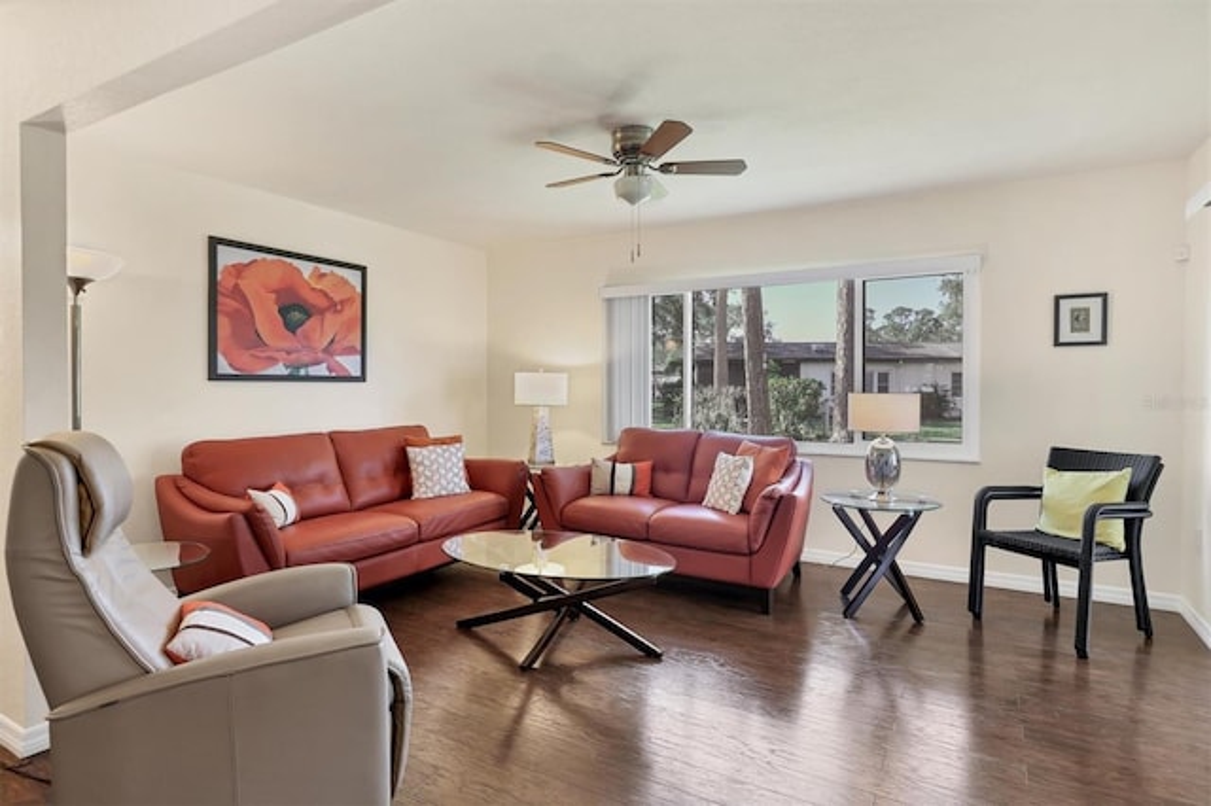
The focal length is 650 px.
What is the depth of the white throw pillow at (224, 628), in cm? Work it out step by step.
Edge pixels: (164, 653), (269, 628)
Real size ≈ 28.4 cm
Apparent size = sqrt((269 - 164)^2 + (653 - 628)^2) = 108 px
Depth = focal length * real size / apparent size = 650 * 28.4 / 108 = 170.9 cm
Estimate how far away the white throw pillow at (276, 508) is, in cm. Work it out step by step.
Edge pixels: (259, 489), (284, 528)
Real size ≈ 24.3 cm
Apparent size = sqrt((284 - 259)^2 + (528 - 489)^2) = 46 px
Depth = focal length * real size / apparent size = 650 * 24.3 / 46 = 343.4 cm
